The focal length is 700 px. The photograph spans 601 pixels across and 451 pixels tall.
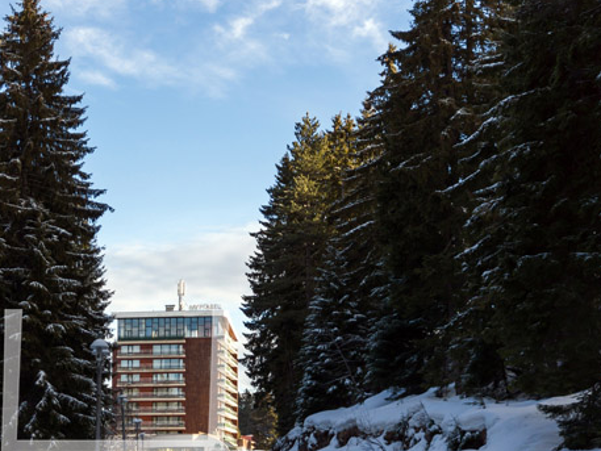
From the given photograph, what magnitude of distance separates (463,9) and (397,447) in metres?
17.4

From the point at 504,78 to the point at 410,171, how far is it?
963cm

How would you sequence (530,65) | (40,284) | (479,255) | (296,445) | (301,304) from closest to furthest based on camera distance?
(530,65) → (479,255) → (40,284) → (296,445) → (301,304)

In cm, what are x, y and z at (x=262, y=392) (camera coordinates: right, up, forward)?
(-326, -1420, 5825)

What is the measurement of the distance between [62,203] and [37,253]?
149 inches

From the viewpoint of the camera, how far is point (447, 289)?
2716cm

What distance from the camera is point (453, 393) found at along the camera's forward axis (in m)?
27.6

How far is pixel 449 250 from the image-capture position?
25.6 metres

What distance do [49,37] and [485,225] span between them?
827 inches

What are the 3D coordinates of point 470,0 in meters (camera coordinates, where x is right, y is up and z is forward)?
(6.71, 8.94, 29.87)

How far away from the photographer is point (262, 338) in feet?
176

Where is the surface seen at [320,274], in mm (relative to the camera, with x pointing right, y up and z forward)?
(1260, -3360, 47551)

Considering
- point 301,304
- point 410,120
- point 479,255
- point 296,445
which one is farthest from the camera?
point 301,304

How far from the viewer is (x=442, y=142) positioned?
27.0 meters

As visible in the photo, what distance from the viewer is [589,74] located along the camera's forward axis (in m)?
15.9

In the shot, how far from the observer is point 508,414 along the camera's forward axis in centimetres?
1923

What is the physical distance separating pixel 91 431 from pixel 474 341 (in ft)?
49.9

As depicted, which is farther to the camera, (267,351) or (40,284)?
(267,351)

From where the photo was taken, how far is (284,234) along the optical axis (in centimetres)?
4828

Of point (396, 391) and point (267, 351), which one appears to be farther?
point (267, 351)

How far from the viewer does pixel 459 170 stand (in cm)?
2397

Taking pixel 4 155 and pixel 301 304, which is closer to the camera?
pixel 4 155

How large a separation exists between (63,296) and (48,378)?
313 cm
